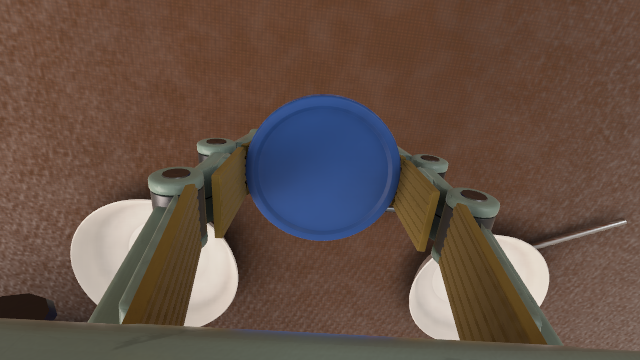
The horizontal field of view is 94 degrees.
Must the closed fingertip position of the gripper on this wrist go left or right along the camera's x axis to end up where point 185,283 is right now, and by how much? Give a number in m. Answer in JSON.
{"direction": "left", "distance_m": 0.045}

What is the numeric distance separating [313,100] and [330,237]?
0.274ft

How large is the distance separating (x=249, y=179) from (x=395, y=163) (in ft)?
0.27

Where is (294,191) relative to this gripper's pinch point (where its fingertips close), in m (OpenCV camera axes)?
(-0.016, 0.017, -0.024)

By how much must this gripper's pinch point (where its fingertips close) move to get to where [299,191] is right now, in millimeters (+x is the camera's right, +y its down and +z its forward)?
(-13, 17, -24)

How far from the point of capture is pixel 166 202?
117 millimetres

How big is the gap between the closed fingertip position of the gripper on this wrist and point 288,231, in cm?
4.9

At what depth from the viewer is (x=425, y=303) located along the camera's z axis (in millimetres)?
569

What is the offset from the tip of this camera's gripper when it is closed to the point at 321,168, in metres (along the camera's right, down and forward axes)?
(0.000, 0.004, -0.030)

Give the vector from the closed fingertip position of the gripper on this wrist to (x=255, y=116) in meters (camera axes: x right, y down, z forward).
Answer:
(-0.097, -0.084, 0.246)

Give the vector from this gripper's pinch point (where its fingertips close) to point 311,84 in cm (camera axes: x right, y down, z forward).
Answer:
(-1.3, -12.7, 23.0)

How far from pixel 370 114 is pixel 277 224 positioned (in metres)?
0.08

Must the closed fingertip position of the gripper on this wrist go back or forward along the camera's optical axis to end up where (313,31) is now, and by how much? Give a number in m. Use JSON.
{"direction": "forward", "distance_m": 0.204}

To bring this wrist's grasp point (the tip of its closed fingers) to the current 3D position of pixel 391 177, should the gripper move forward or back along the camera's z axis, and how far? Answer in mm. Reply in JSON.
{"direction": "back", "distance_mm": 29}

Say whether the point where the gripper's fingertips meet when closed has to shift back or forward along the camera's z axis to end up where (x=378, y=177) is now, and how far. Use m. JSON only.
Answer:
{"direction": "back", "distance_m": 0.027}

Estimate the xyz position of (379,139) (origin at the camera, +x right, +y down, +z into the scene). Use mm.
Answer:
(33, -22, 164)

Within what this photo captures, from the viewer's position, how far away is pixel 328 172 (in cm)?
17.1

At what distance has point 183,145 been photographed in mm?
460

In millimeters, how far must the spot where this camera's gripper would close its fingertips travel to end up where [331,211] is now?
35

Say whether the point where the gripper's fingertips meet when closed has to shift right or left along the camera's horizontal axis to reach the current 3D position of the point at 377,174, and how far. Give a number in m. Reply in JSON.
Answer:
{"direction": "right", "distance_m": 0.032}
